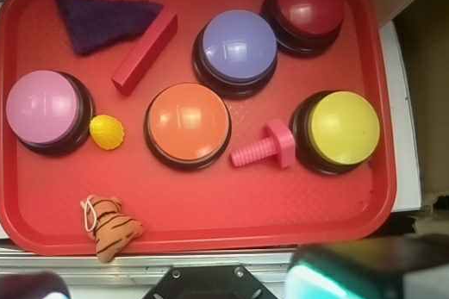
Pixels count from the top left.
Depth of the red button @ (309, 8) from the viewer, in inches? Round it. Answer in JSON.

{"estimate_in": 10}

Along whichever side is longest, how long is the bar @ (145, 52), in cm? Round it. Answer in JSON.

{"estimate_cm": 9}

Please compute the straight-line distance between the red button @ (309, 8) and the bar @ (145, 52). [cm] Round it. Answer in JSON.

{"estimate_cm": 17}

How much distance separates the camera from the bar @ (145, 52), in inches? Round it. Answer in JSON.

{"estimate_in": 10}

